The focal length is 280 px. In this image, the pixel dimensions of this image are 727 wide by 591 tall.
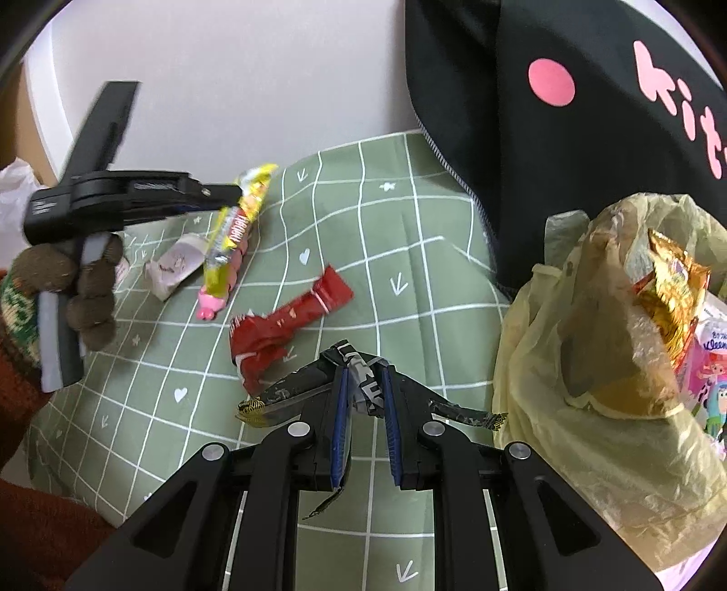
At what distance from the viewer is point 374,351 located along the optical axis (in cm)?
19.9

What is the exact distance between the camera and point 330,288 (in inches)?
8.11

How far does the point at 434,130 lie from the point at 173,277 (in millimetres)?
287

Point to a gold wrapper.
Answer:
(672,291)

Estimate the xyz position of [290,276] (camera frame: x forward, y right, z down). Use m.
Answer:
(0.256, -0.069, -0.027)

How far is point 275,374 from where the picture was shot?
0.197 m

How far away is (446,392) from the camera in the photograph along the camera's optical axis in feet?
0.550

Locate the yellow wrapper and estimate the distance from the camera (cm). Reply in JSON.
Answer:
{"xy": [247, 204], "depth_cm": 21.4}

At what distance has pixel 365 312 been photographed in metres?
0.210

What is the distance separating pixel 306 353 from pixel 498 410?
13.9 centimetres

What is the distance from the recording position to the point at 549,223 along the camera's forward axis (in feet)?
0.560

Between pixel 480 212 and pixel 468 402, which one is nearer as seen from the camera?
pixel 468 402

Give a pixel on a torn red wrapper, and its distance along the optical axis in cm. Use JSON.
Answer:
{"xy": [282, 328], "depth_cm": 19.7}

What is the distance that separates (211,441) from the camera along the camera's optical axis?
167mm

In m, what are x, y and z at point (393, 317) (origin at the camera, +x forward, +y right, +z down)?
(0.197, 0.020, 0.008)

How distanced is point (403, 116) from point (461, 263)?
0.180 metres

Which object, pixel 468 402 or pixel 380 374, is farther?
pixel 468 402

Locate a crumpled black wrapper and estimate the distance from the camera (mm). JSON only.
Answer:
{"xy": [291, 395], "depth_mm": 113}

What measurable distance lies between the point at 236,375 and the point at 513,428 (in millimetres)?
194

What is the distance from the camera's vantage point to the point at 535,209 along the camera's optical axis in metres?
0.170

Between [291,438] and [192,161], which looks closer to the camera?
[291,438]

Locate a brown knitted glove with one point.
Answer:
[86, 291]

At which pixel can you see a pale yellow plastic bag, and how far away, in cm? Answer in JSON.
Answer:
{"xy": [567, 345], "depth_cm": 10.9}
